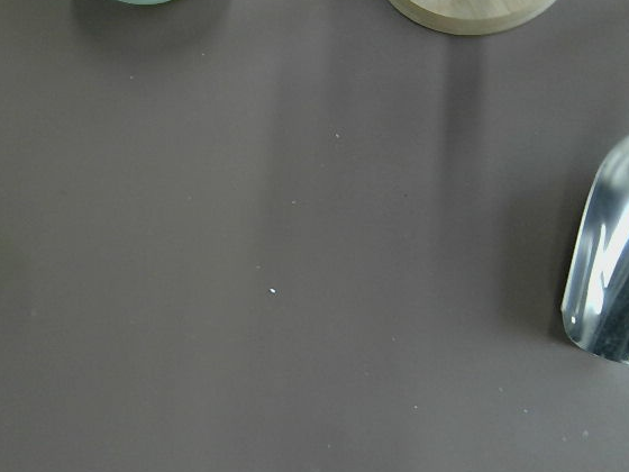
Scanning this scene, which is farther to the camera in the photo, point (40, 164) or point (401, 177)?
point (40, 164)

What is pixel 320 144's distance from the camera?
0.38 m

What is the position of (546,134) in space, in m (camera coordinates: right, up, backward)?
(0.157, 0.069, -0.357)

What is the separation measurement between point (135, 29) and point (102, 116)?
0.07 meters

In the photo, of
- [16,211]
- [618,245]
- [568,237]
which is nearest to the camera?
[618,245]

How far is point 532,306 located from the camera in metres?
0.34

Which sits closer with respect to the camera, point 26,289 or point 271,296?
point 271,296

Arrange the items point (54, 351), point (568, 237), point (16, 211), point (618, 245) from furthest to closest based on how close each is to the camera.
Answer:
point (16, 211) → point (54, 351) → point (568, 237) → point (618, 245)

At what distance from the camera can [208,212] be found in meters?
0.38

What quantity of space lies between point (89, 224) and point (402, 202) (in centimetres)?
23.1

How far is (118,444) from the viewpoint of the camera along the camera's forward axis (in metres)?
0.35

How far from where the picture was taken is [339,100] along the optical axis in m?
0.38

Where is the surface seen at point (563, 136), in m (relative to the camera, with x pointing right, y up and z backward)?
(0.168, 0.067, -0.355)

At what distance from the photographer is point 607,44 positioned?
1.193ft

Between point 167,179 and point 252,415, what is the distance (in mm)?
180

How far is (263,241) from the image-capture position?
36.7cm

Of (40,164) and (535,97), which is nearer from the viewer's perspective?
(535,97)

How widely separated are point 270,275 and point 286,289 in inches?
0.60

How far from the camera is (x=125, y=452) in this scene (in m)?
0.35

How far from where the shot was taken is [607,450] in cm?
31.6

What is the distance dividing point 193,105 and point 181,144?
3.2cm

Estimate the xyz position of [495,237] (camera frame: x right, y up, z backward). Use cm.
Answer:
(12.0, -0.1, -34.8)

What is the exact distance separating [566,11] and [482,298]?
0.21 m
